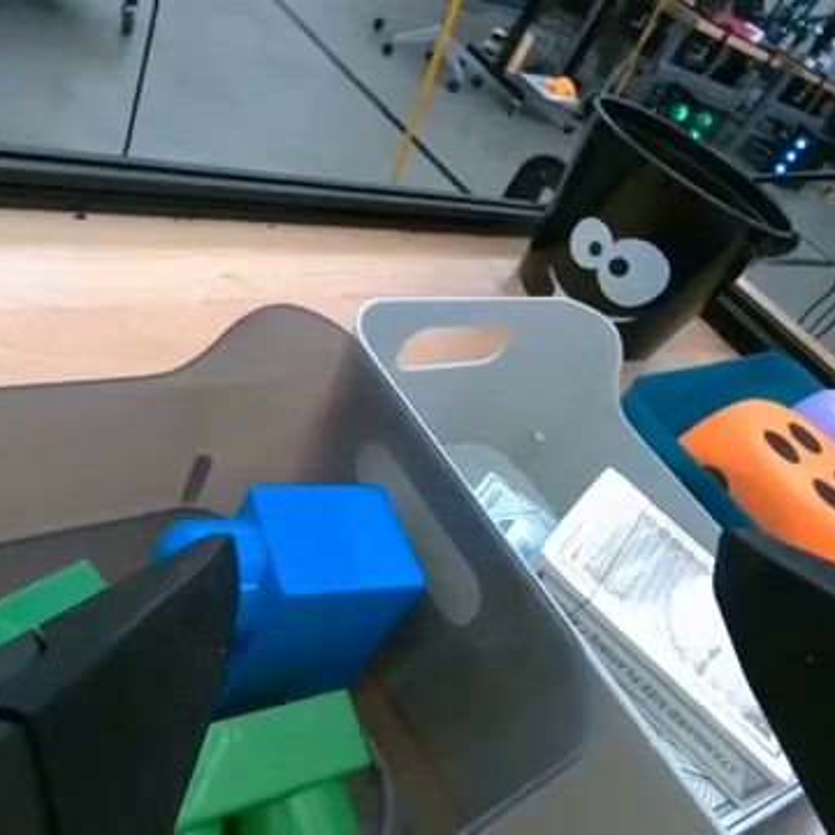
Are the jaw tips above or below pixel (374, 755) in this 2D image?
Above.

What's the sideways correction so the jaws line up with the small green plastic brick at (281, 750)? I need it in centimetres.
3.8 cm to the left.

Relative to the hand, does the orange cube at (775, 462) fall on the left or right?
Right.

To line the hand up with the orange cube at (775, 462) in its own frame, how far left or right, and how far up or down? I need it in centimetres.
13.2 cm to the right and 5.5 cm down.

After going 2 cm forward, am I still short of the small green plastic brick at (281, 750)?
Yes.

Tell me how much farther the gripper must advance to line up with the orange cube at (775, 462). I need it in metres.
Approximately 0.169 m.

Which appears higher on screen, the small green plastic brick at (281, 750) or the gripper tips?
The gripper tips.

